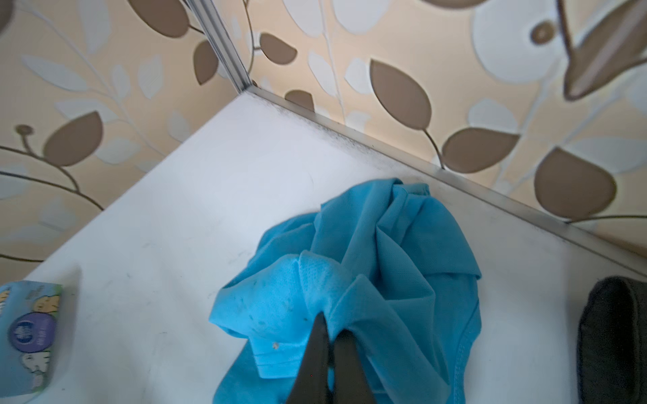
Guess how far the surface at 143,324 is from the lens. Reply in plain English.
The surface at 143,324 sits 30.5cm from the camera.
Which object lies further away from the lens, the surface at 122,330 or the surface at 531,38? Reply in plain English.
Depth comparison of the surface at 122,330 and the surface at 531,38: the farther is the surface at 122,330.
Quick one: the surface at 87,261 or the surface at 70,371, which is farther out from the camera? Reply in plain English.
Between the surface at 87,261 and the surface at 70,371, the one that lies farther from the camera is the surface at 87,261.
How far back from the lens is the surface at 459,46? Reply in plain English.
The estimated depth of the surface at 459,46 from the camera is 23.2cm.
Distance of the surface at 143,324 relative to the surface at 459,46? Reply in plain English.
Between the surface at 459,46 and the surface at 143,324, the distance is 49.6cm.
